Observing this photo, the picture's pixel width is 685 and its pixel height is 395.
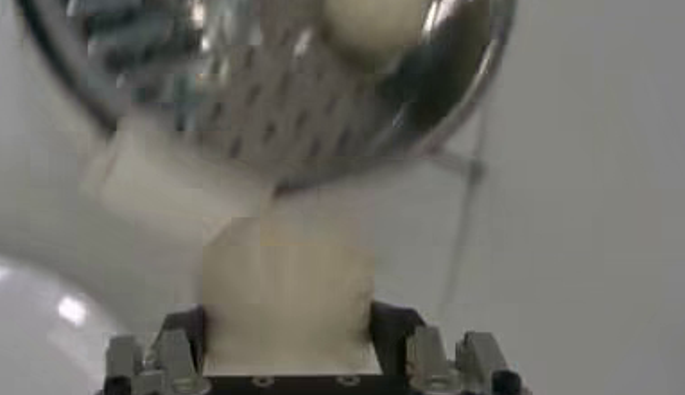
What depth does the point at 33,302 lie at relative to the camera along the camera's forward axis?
15.87 inches

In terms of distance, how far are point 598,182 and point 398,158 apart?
1.136 ft

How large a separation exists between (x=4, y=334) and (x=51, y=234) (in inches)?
3.13

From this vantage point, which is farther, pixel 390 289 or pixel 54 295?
pixel 390 289

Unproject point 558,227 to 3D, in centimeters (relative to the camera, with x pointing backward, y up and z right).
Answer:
(-61.7, -2.9, 21.0)

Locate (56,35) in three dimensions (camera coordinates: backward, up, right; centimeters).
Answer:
(-29.4, 8.6, -15.2)

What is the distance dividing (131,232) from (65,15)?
8.01 inches

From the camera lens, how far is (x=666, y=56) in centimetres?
61.1

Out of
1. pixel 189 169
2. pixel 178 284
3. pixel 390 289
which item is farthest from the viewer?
pixel 390 289

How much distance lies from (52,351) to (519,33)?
57.1 centimetres

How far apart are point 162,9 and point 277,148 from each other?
0.11 metres

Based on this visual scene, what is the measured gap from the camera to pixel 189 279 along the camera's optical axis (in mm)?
481

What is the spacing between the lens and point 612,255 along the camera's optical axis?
0.60 metres

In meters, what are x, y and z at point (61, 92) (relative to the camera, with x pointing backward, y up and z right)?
(-0.299, 0.056, -0.151)

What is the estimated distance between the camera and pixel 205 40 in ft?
1.15

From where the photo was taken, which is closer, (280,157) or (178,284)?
(280,157)

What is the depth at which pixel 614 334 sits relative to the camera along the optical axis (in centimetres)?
58.5

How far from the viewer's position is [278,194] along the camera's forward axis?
1.027 ft

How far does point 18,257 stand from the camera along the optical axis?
416mm

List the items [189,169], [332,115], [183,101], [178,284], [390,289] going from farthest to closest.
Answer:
[390,289]
[178,284]
[332,115]
[183,101]
[189,169]

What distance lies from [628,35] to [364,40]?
1.116 ft

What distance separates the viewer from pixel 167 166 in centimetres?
28.1

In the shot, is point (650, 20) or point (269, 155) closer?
point (269, 155)
